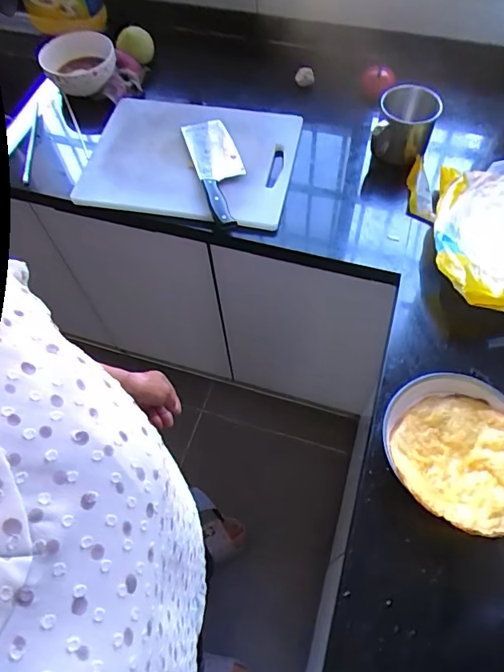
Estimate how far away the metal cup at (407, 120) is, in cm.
88.3
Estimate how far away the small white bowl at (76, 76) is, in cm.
94.5
